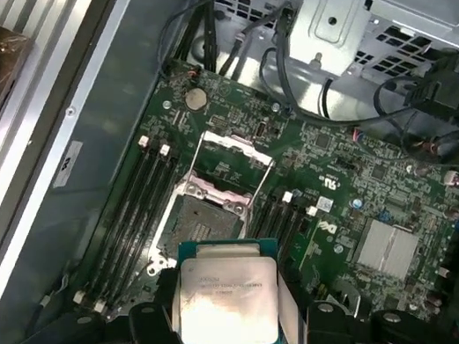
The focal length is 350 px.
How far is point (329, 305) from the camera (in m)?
0.113
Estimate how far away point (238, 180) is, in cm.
32.1
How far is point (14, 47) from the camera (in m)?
0.346
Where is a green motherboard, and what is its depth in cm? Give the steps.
Pixel: (358, 218)
Endpoints: (118, 176), (425, 299)
Span in the image = √((425 − 118)² + (299 − 176)²) = 331 px
True span ≈ 29.9 cm
Depth = focal length × true span ÷ span in the image = 350 × 29.9 ÷ 331 = 31.6 cm
